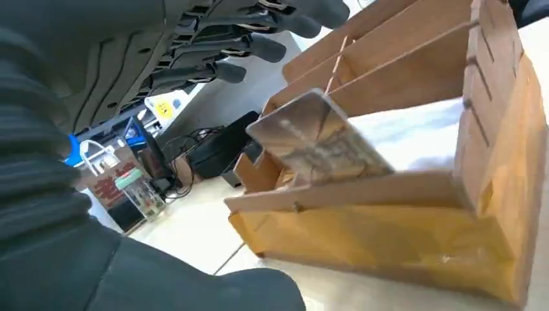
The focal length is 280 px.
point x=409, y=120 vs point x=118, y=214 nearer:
Point x=409, y=120
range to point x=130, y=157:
122.4cm
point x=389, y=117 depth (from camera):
16.4cm
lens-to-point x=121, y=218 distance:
95.1cm
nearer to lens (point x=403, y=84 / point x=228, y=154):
Point x=403, y=84
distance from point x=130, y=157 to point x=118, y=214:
35.3cm
